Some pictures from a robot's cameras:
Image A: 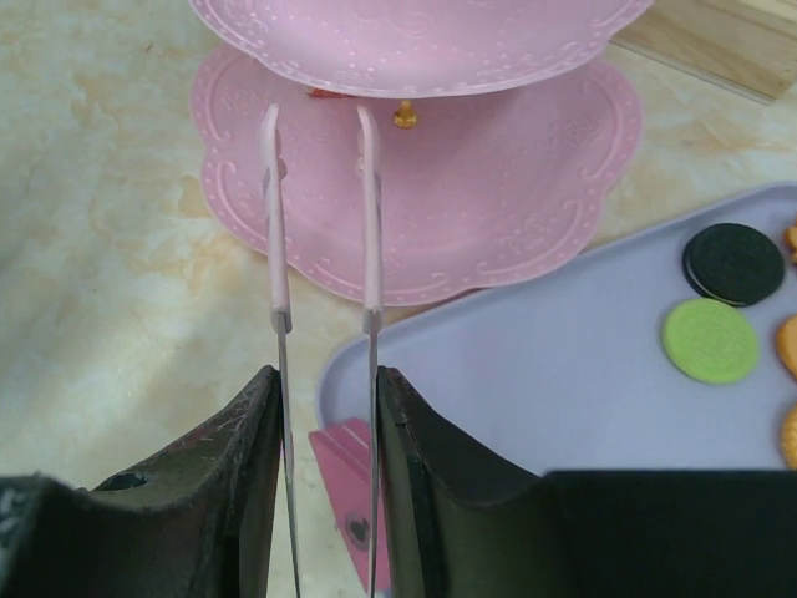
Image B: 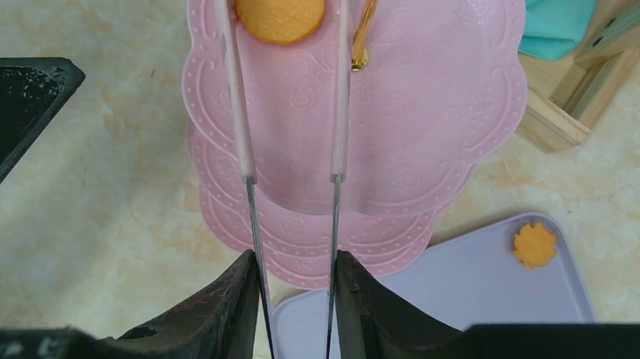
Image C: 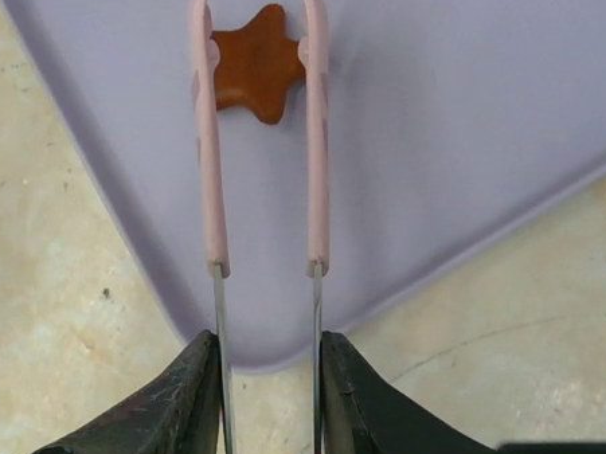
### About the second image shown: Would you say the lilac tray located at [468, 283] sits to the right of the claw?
Yes

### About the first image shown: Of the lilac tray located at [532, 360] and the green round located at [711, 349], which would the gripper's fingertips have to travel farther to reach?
green round

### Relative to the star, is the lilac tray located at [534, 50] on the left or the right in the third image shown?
right

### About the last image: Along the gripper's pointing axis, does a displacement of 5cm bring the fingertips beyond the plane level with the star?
No

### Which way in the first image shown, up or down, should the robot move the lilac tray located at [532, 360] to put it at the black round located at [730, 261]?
up

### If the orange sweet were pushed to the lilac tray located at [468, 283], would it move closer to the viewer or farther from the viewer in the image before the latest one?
farther

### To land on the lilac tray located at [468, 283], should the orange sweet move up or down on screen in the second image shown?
down

